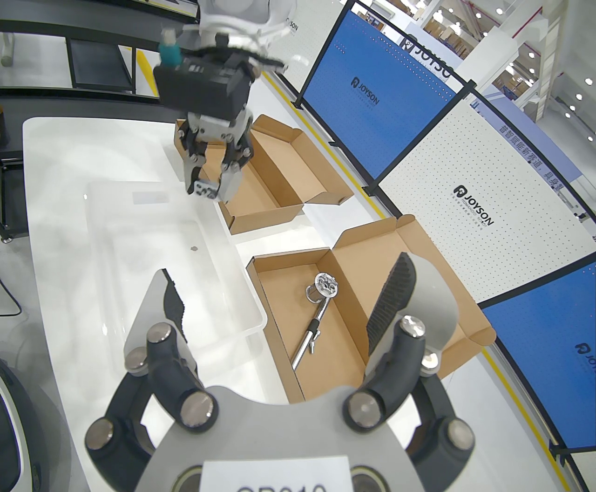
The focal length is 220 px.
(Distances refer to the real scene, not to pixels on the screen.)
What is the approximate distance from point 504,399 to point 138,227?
97.90 inches

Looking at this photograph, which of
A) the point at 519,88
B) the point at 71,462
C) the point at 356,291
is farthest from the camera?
the point at 519,88

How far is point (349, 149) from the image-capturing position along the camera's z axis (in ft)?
7.622

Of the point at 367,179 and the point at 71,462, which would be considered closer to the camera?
the point at 71,462

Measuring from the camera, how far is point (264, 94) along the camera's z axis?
7.530ft

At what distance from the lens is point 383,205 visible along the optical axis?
217.8cm

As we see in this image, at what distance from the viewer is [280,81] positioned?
2738 mm

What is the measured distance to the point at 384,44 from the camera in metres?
1.896

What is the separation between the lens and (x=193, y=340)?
0.356 m

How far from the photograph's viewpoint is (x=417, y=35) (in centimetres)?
251.2

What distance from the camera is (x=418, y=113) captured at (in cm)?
185.8

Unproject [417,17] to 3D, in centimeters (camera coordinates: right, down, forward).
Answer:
(163.5, -290.4, 256.0)

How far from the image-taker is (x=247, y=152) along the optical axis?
30.1cm

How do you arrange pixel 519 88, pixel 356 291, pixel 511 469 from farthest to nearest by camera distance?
pixel 519 88, pixel 511 469, pixel 356 291

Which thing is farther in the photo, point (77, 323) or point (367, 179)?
point (367, 179)

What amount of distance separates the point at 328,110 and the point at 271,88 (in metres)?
0.708

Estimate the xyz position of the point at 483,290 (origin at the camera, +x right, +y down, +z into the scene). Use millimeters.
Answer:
(1589, 375, 1758)

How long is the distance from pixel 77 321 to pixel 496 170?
2312 millimetres

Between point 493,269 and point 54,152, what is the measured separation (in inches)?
96.59

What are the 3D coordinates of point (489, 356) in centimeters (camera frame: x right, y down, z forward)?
(161.1, 89.8, 170.0)

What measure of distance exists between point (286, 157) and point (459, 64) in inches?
122.05

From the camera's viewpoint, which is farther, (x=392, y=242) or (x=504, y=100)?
(x=504, y=100)

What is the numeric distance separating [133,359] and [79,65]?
5.923 feet
